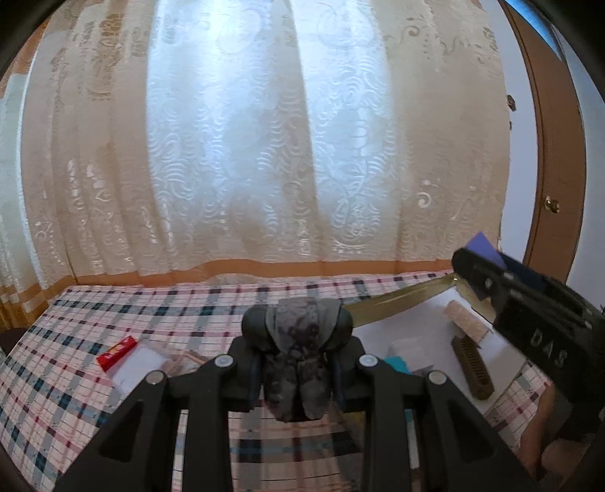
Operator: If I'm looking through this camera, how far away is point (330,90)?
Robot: 28.3 centimetres from the camera.
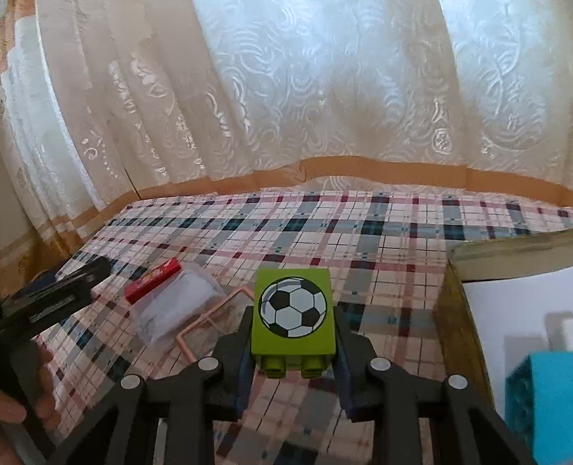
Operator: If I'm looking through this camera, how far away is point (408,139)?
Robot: 26.3 centimetres from the camera.
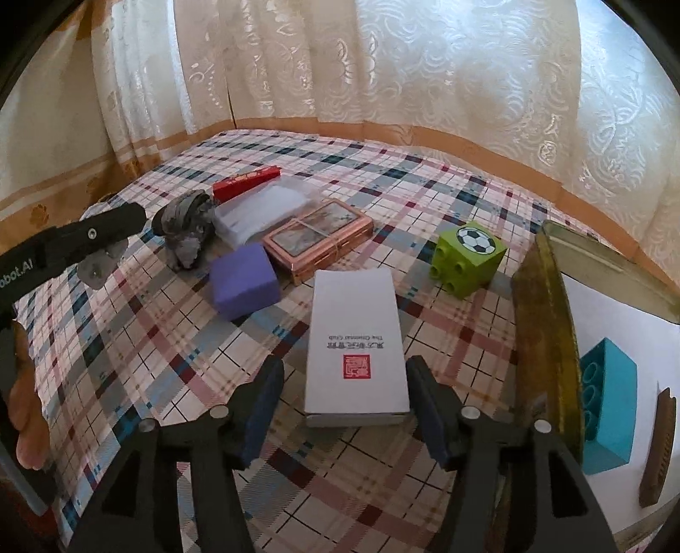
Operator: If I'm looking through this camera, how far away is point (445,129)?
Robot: 28.1 centimetres from the camera.
